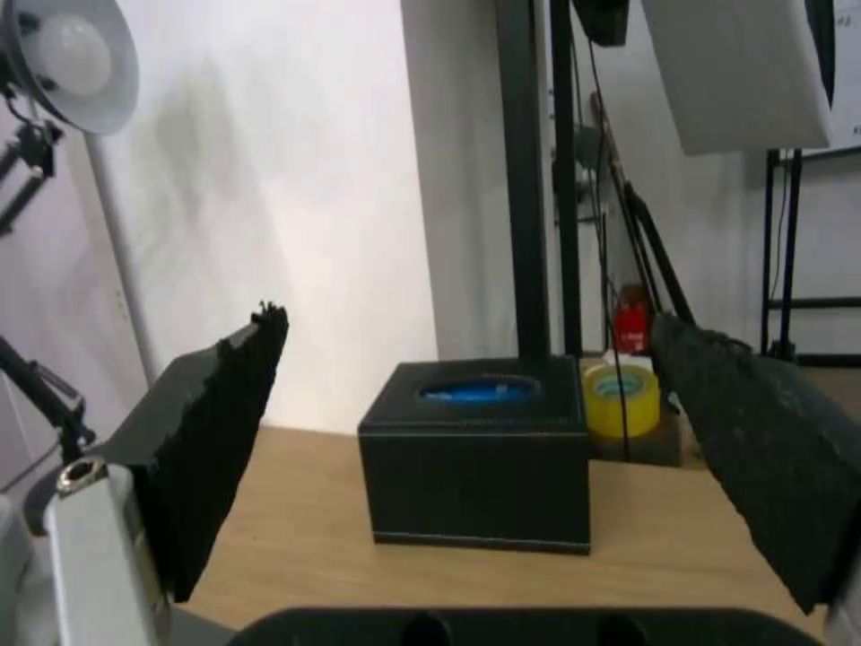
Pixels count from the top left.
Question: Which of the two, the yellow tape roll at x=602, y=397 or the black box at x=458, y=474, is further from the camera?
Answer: the yellow tape roll

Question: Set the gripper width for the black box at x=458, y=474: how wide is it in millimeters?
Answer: 197 mm

